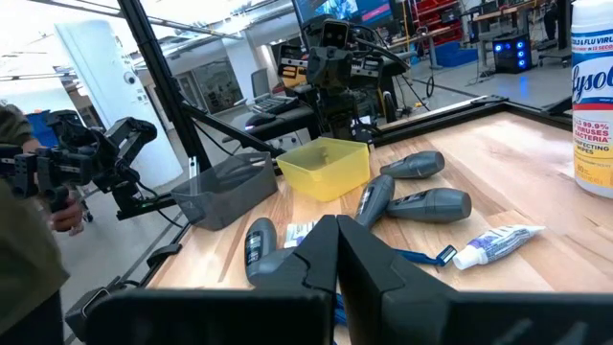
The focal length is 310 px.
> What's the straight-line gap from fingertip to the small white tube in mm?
About 288 mm.
